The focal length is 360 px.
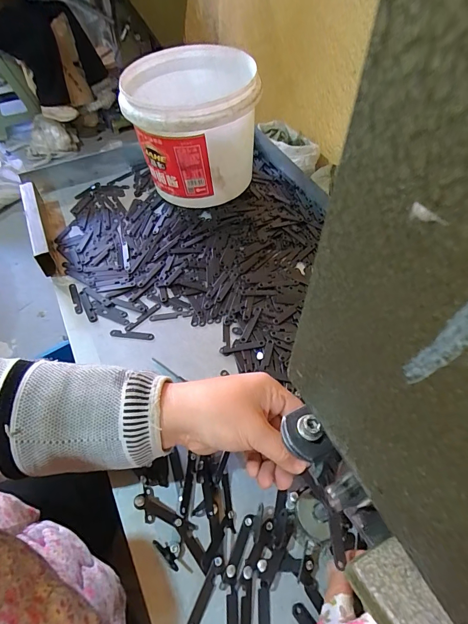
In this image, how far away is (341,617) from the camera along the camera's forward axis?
0.770ft

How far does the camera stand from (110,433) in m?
0.266

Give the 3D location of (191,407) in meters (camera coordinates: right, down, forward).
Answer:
(-0.031, 0.071, 0.267)

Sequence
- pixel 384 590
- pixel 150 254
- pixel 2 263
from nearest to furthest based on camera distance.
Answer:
pixel 384 590
pixel 150 254
pixel 2 263

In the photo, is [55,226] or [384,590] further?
[55,226]

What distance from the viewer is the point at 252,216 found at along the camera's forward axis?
543 millimetres

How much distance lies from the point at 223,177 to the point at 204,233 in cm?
8.5

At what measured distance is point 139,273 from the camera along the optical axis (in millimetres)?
479

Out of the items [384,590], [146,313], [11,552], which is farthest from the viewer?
[146,313]

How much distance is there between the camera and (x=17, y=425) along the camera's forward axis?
26.4 centimetres

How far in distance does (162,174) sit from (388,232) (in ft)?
1.688

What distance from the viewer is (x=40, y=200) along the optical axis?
0.558 metres

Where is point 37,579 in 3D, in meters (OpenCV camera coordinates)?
(-0.142, 0.194, 0.261)

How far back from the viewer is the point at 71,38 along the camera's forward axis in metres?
2.029

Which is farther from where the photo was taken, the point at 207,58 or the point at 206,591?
the point at 207,58

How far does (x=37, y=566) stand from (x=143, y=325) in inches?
9.45

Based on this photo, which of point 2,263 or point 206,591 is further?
point 2,263

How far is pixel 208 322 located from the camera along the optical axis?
43.5cm

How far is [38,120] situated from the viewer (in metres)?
2.025

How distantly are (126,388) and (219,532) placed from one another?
0.141 m

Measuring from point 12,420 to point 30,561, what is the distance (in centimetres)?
10.7

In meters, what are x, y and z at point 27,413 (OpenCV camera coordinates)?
(-0.153, 0.076, 0.268)

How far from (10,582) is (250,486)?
0.615ft
